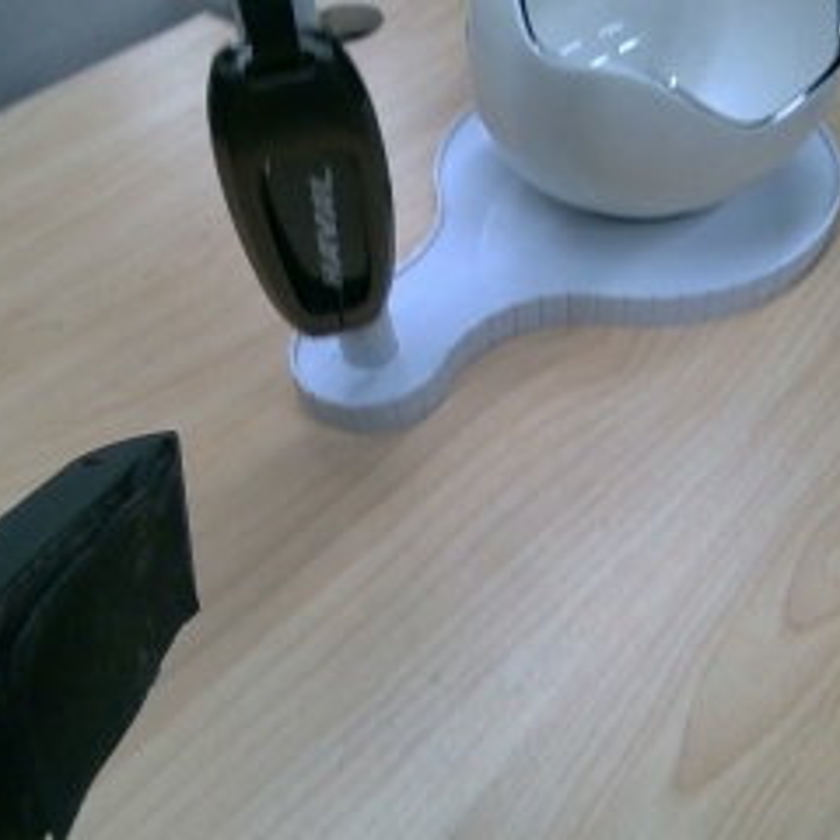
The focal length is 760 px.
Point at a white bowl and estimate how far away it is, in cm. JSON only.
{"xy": [649, 99], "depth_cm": 23.0}
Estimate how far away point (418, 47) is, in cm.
42.2
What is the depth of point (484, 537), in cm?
23.7
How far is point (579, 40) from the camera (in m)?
0.31
